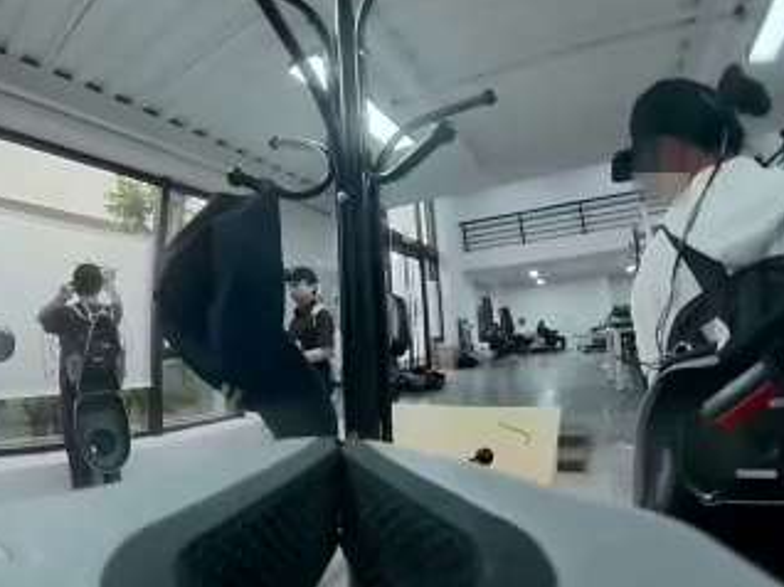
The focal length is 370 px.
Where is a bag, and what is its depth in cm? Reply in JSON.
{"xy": [230, 314], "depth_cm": 30.2}
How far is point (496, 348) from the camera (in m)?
5.235
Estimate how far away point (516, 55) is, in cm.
213.7
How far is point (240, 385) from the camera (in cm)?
30.3
